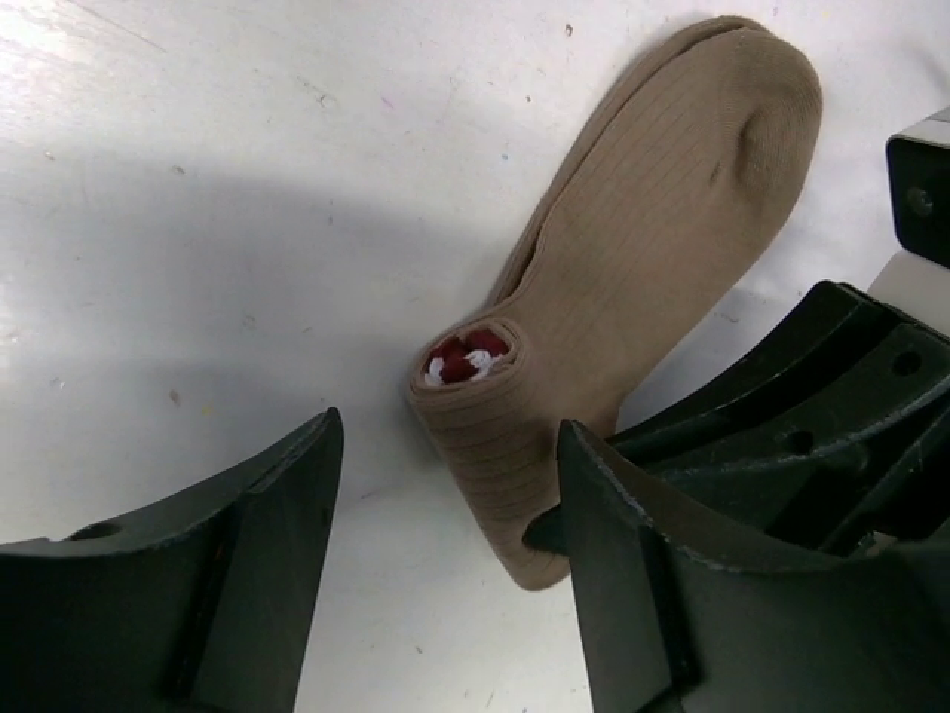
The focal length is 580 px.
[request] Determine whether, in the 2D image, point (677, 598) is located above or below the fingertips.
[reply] In the 2D image, point (677, 598) is below the fingertips.
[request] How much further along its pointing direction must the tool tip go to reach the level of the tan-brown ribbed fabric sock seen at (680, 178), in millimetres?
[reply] Estimated 86 mm.
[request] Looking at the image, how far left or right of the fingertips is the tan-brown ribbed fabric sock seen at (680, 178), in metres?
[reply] It's 0.073 m right.
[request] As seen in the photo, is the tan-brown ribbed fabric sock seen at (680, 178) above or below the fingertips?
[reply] The tan-brown ribbed fabric sock seen at (680, 178) appears above the fingertips in the photo.
